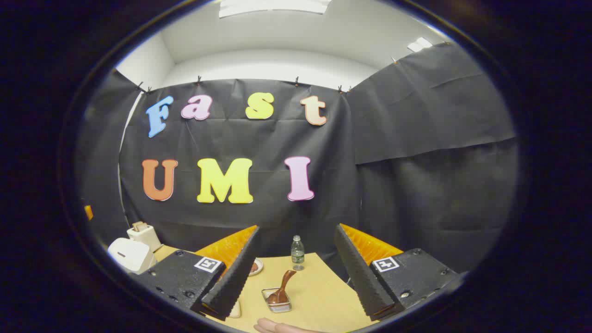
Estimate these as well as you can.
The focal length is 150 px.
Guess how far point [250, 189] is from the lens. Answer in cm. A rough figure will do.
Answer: It's 86 cm away.
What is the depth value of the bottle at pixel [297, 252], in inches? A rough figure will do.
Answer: 22 in or so.
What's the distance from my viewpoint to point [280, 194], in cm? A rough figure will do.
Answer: About 89 cm from the camera.
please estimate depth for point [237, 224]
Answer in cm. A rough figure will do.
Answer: Looks like 79 cm.
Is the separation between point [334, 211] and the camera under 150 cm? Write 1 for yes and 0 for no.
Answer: 1
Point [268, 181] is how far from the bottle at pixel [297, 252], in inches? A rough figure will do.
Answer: 20 in or so.
